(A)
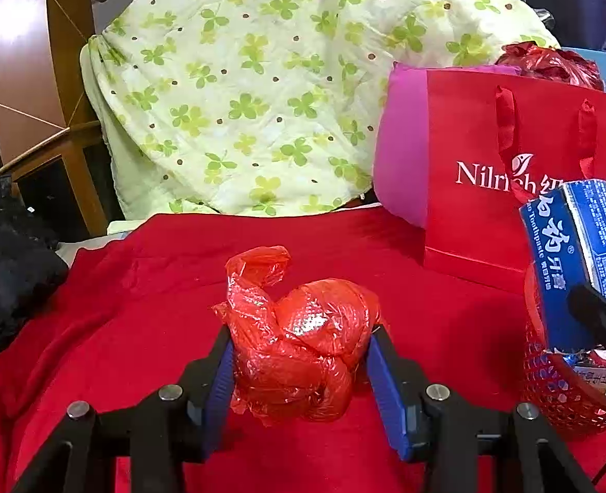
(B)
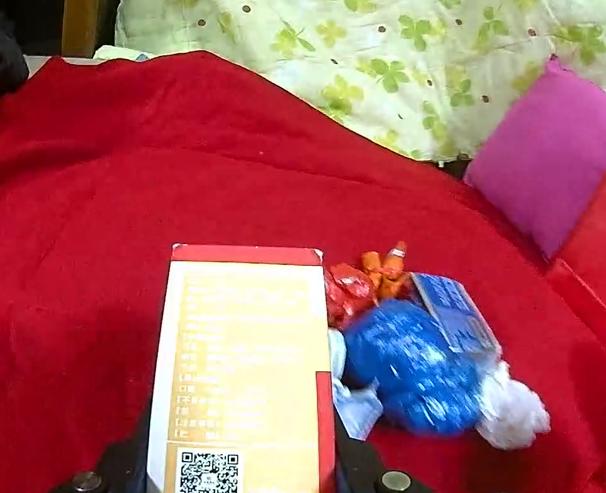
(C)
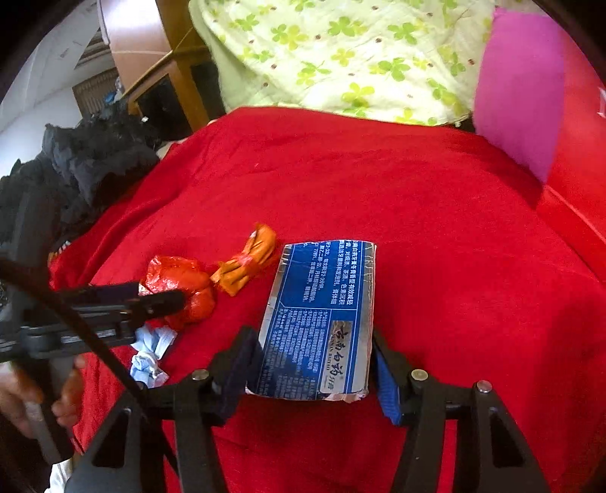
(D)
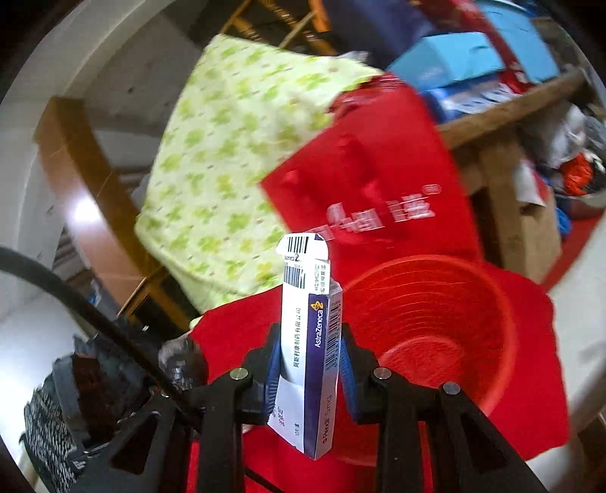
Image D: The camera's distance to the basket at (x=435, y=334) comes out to 11.6 inches.
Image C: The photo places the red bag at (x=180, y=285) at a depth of 7.3 inches.
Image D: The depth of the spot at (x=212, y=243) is 45.1 inches.
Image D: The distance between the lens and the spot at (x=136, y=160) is 104.4 inches.
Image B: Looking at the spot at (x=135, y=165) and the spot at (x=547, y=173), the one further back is the spot at (x=547, y=173).
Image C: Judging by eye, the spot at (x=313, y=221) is 9.6 inches from the camera.
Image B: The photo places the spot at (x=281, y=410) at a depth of 3.4 inches.
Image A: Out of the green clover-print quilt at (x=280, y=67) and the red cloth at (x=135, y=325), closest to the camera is the red cloth.
